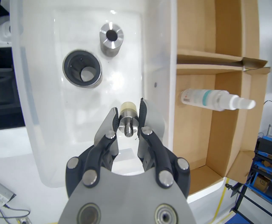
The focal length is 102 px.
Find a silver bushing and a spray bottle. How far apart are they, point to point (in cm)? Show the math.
Silver bushing: pixel (110, 39), depth ≈ 15.9 cm
Spray bottle: pixel (212, 100), depth ≈ 18.1 cm
Offset across the image ≈ 20.8 cm
Depth offset = 18.1 − 15.9 = 2.2 cm
Total distance = √(offset across the image² + depth offset²) = √(20.8² + 2.2²) = 20.9 cm
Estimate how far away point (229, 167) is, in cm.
29.5
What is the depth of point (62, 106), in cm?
20.4
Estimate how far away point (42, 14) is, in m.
0.163
